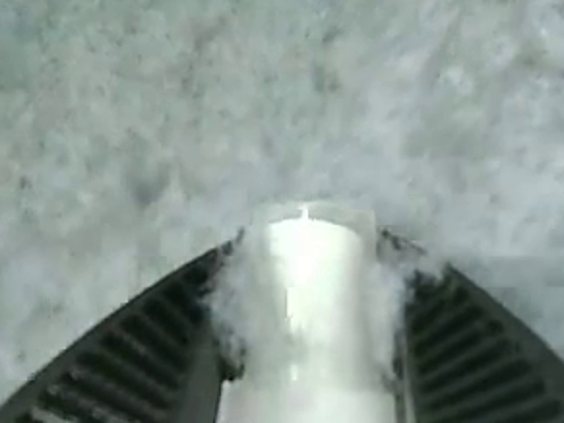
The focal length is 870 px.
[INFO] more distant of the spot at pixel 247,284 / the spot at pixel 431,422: spot at pixel 247,284
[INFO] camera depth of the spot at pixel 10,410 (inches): 3.8
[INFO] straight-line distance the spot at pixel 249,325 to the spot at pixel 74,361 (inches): 0.9
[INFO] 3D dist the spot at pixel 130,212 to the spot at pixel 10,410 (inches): 1.7
